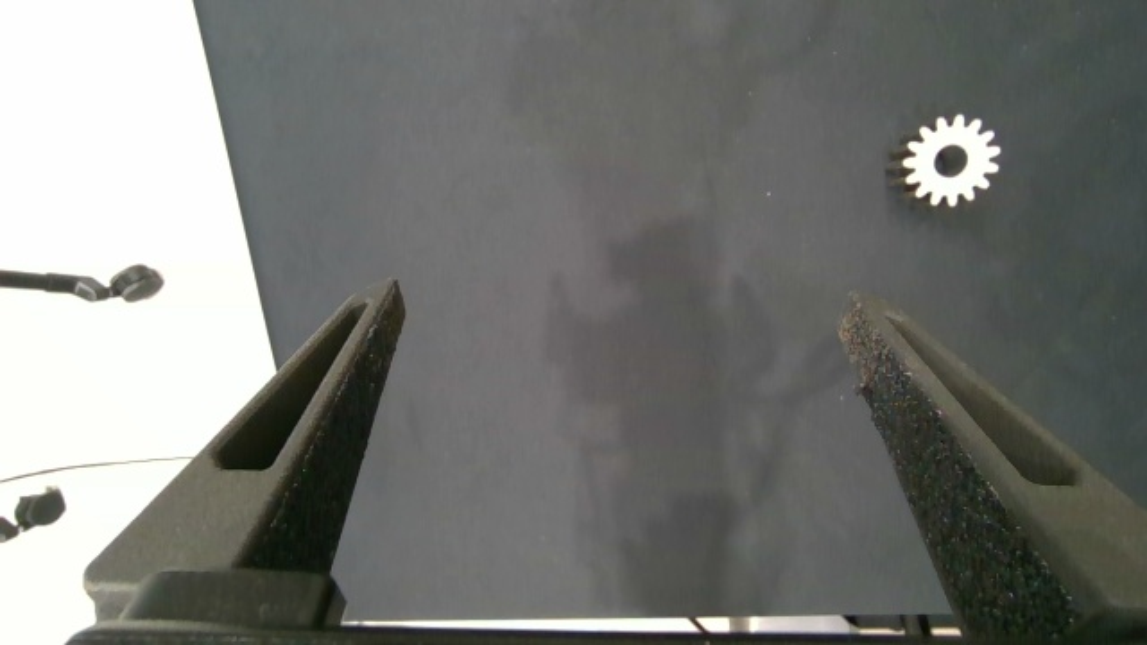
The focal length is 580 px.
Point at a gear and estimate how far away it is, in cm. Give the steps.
Pixel: (957, 140)
Opposite edges: (919, 197), (981, 126)
Size in the image = √((981 - 919)² + (197 - 126)²) = 94 px
True size ≈ 4.2 cm
Distance = focal length × true size / size in the image = 580 × 4.2 / 94 = 25.9 cm
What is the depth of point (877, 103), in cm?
29.8
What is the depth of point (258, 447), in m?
0.08
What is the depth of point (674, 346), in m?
0.34
